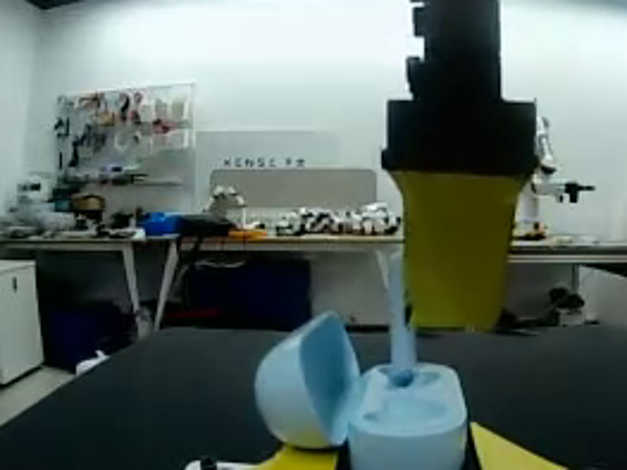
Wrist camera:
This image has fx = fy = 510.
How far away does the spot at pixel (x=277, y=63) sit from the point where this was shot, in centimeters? Around 313.7 centimeters.
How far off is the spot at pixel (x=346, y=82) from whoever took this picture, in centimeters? Around 307.4 centimeters.
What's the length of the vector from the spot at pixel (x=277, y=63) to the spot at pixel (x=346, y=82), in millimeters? Around 476 millimeters.
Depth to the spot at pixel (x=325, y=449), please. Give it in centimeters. Around 9.2 centimeters.
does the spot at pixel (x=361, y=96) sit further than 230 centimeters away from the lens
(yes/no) Yes.
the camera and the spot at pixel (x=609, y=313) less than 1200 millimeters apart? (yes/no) No.
